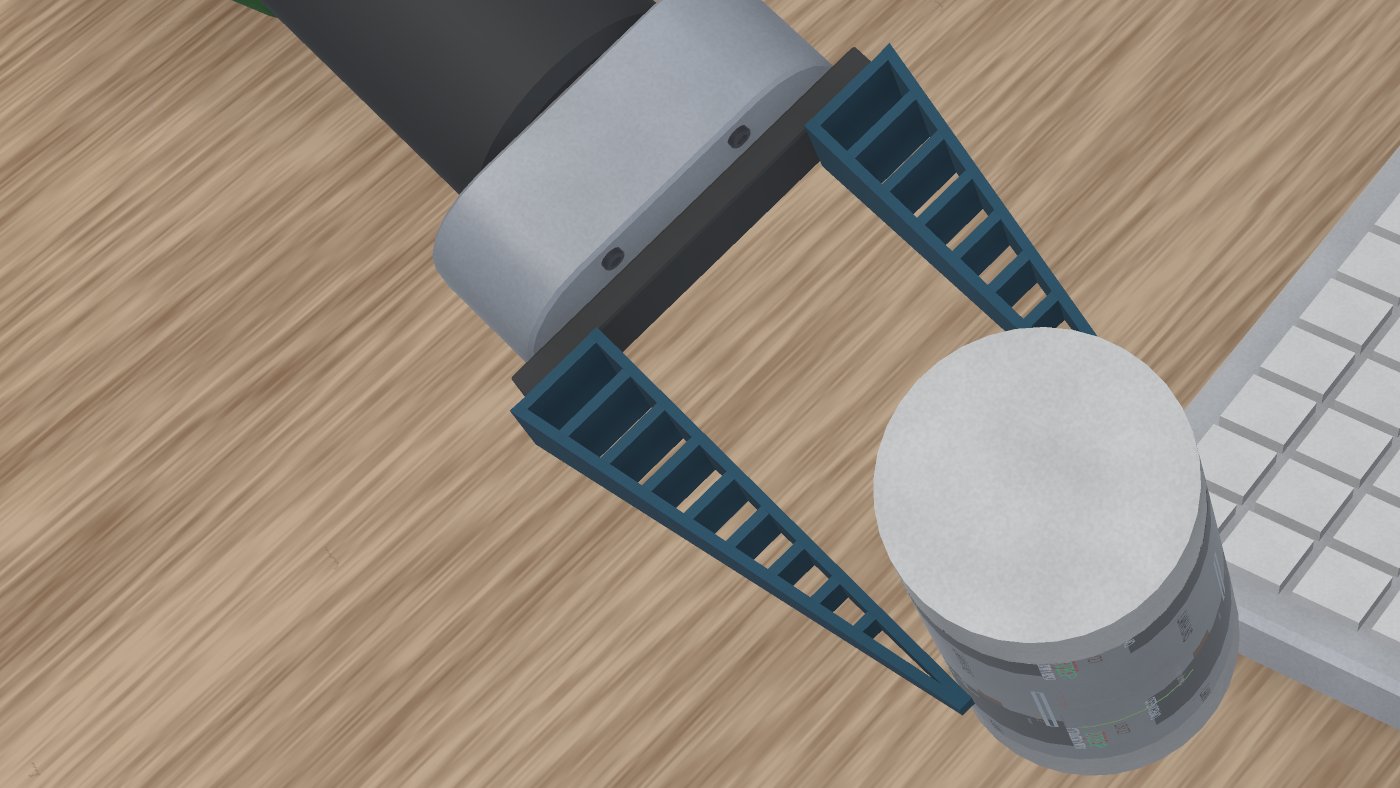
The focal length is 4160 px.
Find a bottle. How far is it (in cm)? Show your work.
Pixel: (1061, 547)
Opposite edges: (918, 612), (1208, 491)
Apparent size = √((1208 − 918)² + (612 − 491)²) = 314 px
Real size ≈ 5.3 cm
Distance = focal length × real size ÷ apparent size = 4160 × 5.3 ÷ 314 = 70.2 cm
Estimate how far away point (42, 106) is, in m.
1.022
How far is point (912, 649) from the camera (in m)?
0.779
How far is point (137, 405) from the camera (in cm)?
95.0
